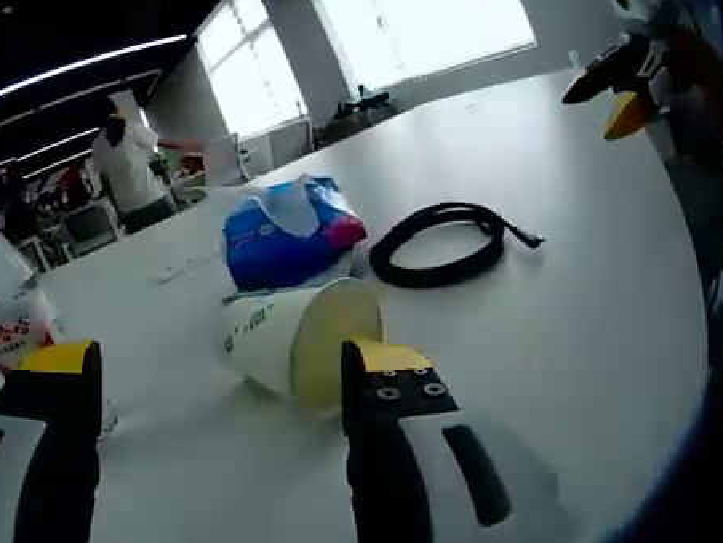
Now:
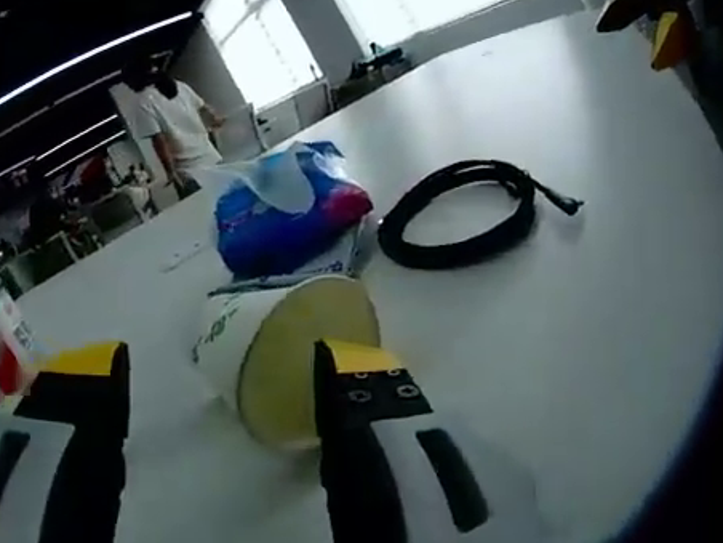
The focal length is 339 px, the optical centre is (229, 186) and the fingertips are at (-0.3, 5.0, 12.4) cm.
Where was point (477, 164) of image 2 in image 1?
[456, 206]
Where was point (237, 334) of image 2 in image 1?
[279, 323]
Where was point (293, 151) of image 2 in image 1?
[301, 182]
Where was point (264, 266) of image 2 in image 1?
[270, 280]
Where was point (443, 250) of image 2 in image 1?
[427, 273]
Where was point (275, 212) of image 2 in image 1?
[282, 234]
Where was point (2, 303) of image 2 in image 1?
[43, 292]
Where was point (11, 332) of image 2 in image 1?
[51, 320]
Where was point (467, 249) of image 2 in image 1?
[447, 272]
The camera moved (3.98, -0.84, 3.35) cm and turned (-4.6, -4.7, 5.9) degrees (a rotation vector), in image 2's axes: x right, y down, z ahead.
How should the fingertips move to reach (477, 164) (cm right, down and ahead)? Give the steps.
In image 1: (456, 206)
Lens distortion: too large to triangulate
Depth ≈ 23.4 cm
Right of the camera ≈ 21.4 cm
Down from the camera ≈ -2.0 cm
Offset = (right, down, depth) − fingertips = (21.4, -2.0, 23.4) − (-0.3, 5.0, 12.4) = (21.7, -7.0, 11.0) cm
Between the fingers? no
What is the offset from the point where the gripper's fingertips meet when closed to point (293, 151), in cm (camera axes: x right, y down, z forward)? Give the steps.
In image 1: (301, 182)
Lens distortion: small
Corrected for the turn = (301, 182) rotated by (4.6, 4.7, -5.9) degrees = (329, 145)
Shift in x = 329 − 293 = 36 px
Pixels from centre = 329 − 229 = 100 px
Depth = (focal length × move right − pixels from centre × move ahead) / shift = (339 × 3.98 − 100 × 3.35) / 36 = (1349.22 − 335) / 36 = 1014.22 / 36 = 28.2 cm
Right of the camera = (x − centre x) × depth / focal length = (293 − 229) × 28.2 / 339 = 5.3 cm
Down from the camera = (y − centre y) × depth / focal length = (151 − 186) × 28.2 / 339 = -2.9 cm
Offset = (right, down, depth) − fingertips = (5.3, -2.9, 28.2) − (-0.3, 5.0, 12.4) = (5.6, -7.9, 15.8) cm
Between the fingers? no
